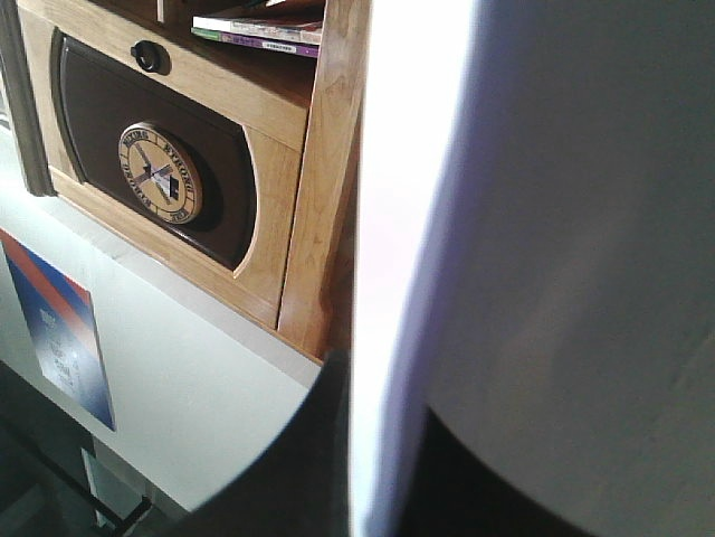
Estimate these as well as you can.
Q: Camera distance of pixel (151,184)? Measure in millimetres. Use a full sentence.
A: Pixel (151,184) appears at a camera distance of 810 mm.
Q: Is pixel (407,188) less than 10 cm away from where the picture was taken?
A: yes
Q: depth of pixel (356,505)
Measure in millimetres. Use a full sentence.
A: From where the picture was taken, pixel (356,505) is about 93 mm away.
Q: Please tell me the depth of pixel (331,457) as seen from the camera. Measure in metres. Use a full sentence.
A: In this image, the depth of pixel (331,457) is roughly 0.076 m.
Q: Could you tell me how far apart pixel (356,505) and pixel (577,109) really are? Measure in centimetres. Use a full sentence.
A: The distance from pixel (356,505) to pixel (577,109) is 30.2 cm.
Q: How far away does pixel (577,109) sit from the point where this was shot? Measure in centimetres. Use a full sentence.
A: The camera sees pixel (577,109) at a depth of 33.2 cm.
